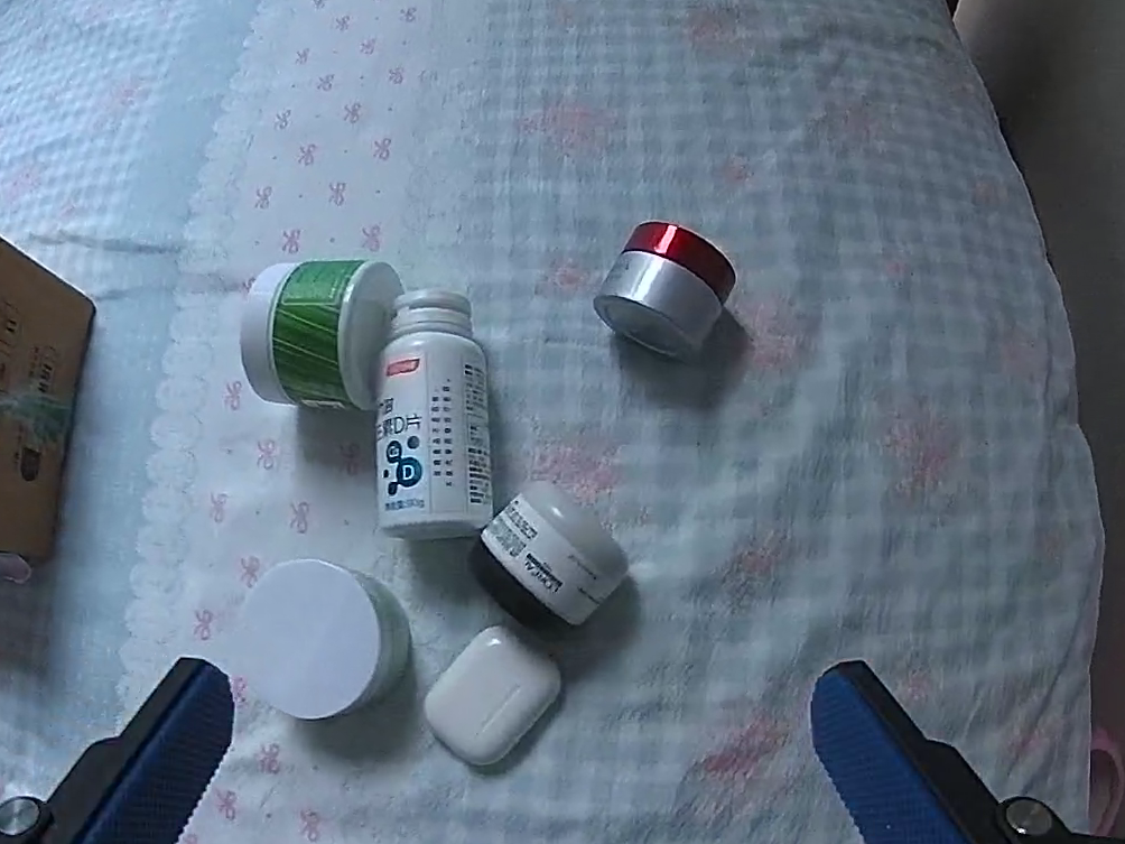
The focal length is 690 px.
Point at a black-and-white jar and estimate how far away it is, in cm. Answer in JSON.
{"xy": [551, 565], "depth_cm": 24.7}
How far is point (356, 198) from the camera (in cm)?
33.9
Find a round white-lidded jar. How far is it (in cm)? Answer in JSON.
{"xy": [322, 638], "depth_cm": 26.0}
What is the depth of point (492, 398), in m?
0.307
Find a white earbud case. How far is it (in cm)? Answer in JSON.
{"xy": [492, 694], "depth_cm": 27.1}
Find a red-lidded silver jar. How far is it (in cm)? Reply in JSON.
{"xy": [669, 287], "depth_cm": 26.6}
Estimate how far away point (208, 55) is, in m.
0.384
